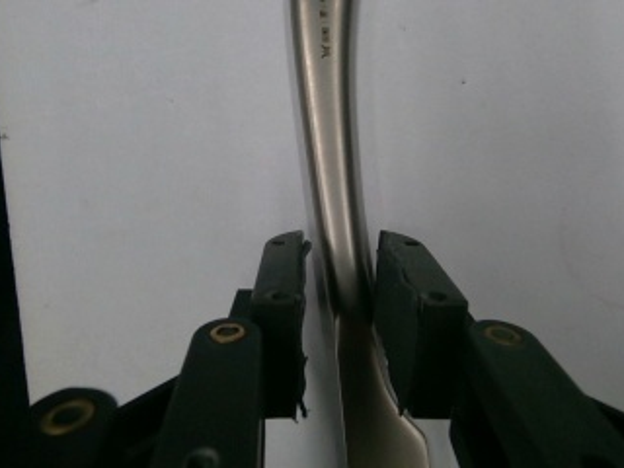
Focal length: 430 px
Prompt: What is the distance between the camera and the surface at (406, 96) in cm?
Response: Approx. 11.7 centimetres.

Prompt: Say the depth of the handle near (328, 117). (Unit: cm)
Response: Approx. 9.3 centimetres.

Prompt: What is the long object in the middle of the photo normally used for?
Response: It looks like a table knife, which is used for cutting or spreading food.

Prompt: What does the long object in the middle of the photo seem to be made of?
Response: It seems to be made of metal.

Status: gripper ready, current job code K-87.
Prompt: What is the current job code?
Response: The current job code is K-87.

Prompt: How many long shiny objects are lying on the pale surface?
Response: Just one.

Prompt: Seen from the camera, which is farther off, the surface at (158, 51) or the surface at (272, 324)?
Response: The surface at (158, 51).

